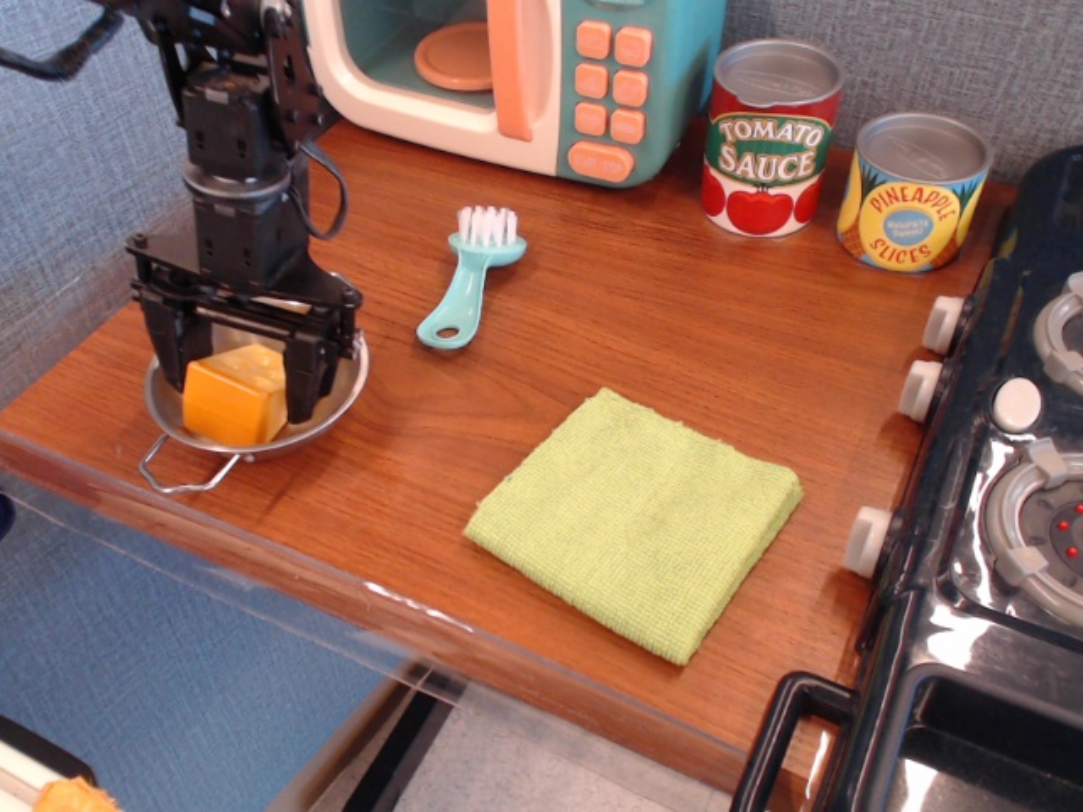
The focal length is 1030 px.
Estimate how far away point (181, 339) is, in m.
0.446
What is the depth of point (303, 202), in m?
0.430
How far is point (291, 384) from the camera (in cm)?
43.5
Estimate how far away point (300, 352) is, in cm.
42.2
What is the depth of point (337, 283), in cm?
42.4
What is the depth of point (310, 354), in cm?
42.2
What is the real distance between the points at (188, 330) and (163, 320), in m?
0.019
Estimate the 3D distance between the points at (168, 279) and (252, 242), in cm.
5.5
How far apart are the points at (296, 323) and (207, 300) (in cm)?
4.0
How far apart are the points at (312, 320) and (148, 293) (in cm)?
7.0
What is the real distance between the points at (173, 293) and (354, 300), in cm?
8.1
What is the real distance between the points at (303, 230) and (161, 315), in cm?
6.9
